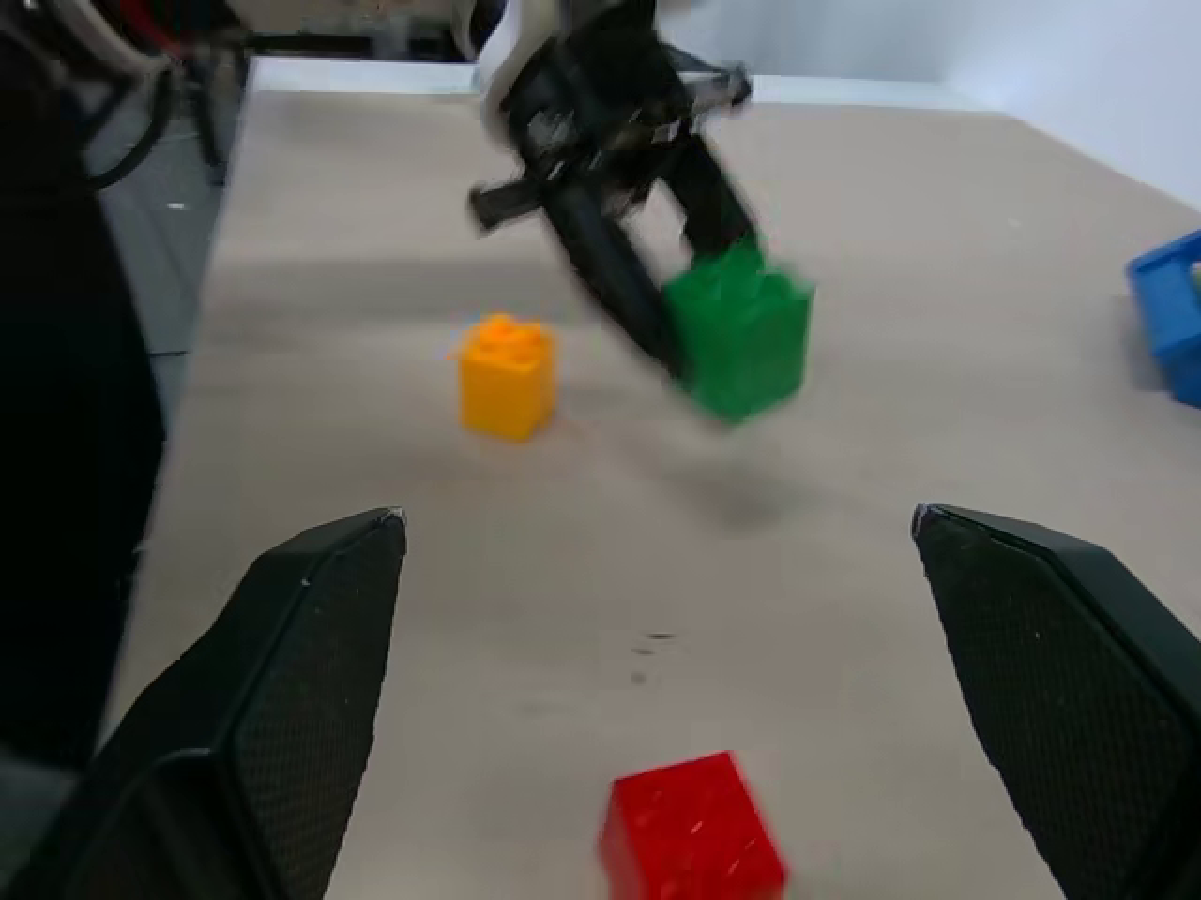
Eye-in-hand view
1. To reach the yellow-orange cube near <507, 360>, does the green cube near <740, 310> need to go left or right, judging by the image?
Left
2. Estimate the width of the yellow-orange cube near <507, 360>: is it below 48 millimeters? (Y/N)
Y
